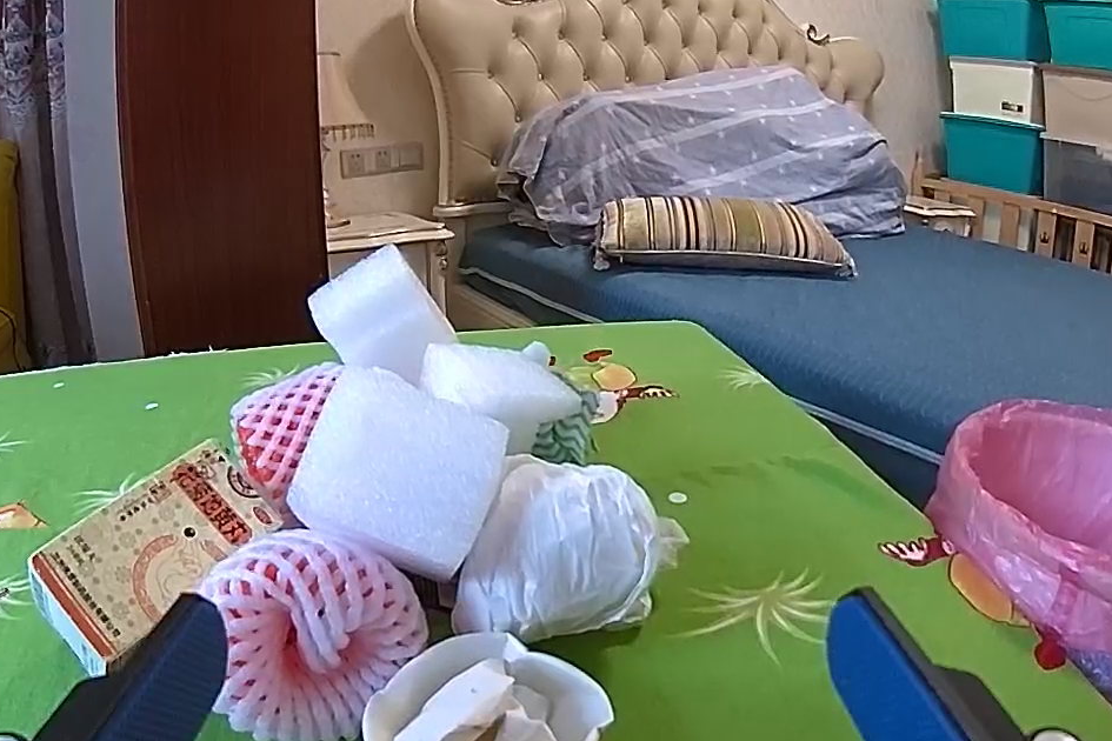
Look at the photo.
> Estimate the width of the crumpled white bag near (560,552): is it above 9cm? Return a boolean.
false
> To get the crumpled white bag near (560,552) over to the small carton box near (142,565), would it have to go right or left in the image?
left
